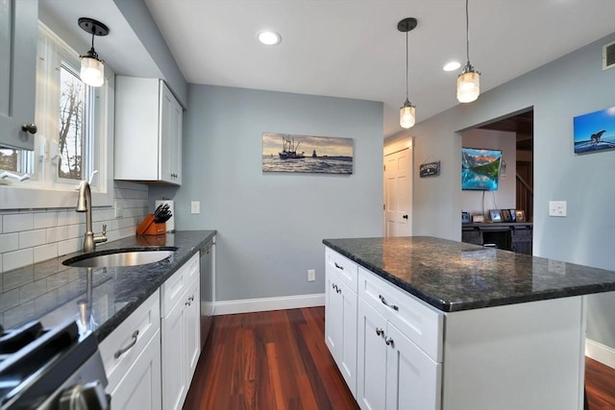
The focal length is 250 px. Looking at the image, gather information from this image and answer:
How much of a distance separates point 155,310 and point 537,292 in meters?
1.38

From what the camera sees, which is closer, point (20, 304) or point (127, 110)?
point (20, 304)

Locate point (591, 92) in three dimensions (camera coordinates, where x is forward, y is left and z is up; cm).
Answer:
(198, -222, 88)

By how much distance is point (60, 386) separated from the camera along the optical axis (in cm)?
42

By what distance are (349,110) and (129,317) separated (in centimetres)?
285

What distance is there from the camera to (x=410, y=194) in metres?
4.04

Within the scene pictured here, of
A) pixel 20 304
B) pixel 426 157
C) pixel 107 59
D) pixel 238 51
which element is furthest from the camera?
pixel 426 157

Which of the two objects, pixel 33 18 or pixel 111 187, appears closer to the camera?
pixel 33 18

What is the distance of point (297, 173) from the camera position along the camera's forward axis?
285 cm

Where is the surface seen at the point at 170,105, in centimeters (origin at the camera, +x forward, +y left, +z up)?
(218, 118, 86)

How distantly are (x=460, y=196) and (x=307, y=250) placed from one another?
2.13 meters

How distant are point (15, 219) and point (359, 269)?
1611mm

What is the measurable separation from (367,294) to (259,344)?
1291mm

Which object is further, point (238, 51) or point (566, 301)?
point (238, 51)

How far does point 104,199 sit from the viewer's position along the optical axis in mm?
1774

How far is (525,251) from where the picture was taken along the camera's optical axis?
147 inches

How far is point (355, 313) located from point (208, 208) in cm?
187

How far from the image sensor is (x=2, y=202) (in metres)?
1.02

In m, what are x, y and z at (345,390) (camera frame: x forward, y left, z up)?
(1.60, -0.24, -1.17)

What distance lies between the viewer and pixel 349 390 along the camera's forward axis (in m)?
1.61

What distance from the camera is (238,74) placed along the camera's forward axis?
2.43 meters

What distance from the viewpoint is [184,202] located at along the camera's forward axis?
8.51 feet

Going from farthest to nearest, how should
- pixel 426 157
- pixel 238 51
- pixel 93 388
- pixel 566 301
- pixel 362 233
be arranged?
pixel 426 157, pixel 362 233, pixel 238 51, pixel 566 301, pixel 93 388
